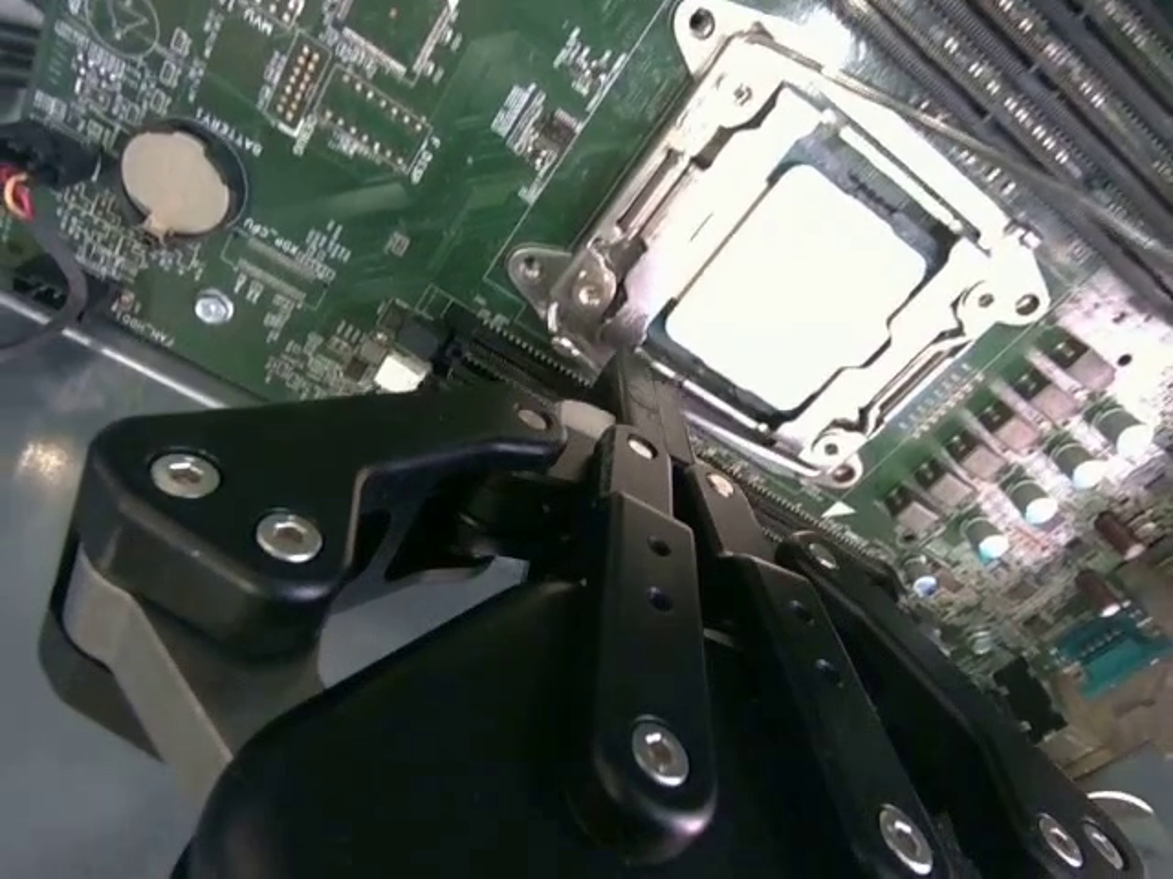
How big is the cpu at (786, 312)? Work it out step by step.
Real size ≈ 4.4 cm
Edge pixels: (732, 381), (869, 210)
Size in the image = √((869 - 732)² + (381 - 210)²) = 219 px
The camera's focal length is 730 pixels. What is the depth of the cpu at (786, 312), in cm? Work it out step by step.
Distance = focal length · real size / size in the image = 730 · 4.4 / 219 = 14.7 cm
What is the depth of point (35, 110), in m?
0.136
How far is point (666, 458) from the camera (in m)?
0.123
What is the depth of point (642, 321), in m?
0.153
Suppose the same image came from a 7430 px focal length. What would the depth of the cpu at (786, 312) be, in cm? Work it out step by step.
Distance = focal length · real size / size in the image = 7430 · 4.4 / 219 = 149.3 cm
